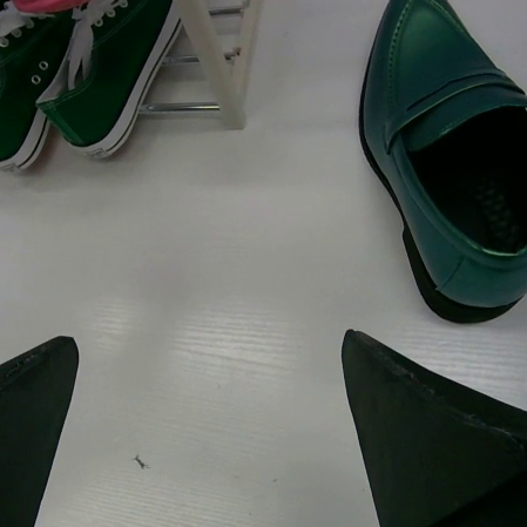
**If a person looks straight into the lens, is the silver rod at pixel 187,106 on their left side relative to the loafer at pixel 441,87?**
no

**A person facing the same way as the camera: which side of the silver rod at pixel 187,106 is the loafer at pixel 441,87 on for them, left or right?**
right

